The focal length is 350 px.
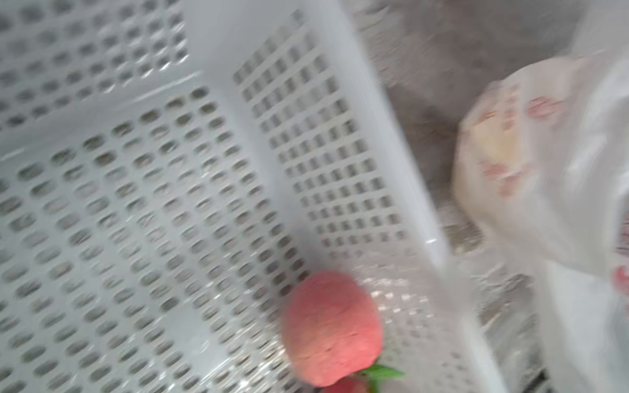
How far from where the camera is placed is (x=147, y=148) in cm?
23.2

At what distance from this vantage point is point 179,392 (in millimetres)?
235

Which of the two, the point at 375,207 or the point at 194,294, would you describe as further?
the point at 194,294

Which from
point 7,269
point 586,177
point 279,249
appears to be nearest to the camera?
point 586,177

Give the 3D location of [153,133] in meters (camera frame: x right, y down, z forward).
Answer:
(-0.096, -0.035, 0.234)

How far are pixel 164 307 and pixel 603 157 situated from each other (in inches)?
10.09

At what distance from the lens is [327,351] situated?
0.206 meters

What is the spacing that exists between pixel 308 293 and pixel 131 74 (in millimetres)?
153

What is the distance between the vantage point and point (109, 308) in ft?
0.729

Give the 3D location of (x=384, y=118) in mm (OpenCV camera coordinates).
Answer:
(34, -34, 164)

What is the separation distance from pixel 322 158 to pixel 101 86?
4.77 inches

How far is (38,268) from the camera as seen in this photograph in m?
0.210

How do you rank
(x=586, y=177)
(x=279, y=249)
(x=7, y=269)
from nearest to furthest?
(x=586, y=177) < (x=7, y=269) < (x=279, y=249)

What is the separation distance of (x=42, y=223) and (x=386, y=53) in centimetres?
25.1

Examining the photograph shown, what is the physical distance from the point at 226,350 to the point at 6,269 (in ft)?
0.404

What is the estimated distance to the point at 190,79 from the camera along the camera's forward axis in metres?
0.240

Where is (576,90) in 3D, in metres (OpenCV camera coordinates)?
(0.137, -0.052, 0.172)

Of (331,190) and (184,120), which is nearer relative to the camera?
(331,190)

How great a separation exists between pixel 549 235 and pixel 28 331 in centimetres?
28.6

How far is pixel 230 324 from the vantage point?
24.5cm

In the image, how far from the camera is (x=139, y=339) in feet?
0.745

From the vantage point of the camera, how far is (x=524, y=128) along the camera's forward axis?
19.8cm

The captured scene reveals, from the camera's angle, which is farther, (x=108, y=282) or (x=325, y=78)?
(x=108, y=282)
